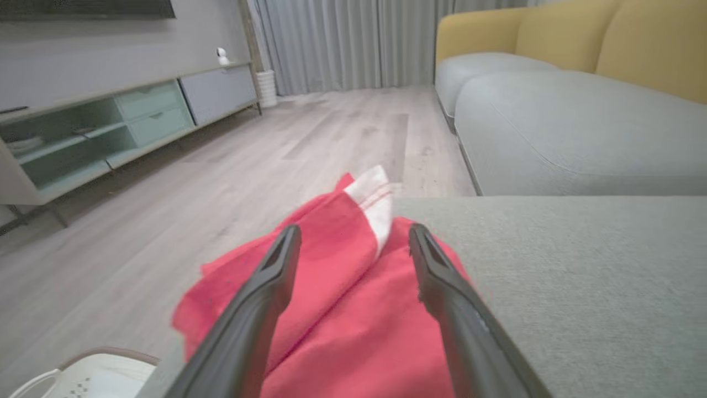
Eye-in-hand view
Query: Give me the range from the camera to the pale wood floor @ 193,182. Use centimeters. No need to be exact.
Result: 146
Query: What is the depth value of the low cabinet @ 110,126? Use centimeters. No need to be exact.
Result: 137
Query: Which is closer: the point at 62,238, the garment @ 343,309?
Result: garment @ 343,309
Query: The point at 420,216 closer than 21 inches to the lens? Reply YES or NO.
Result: YES.
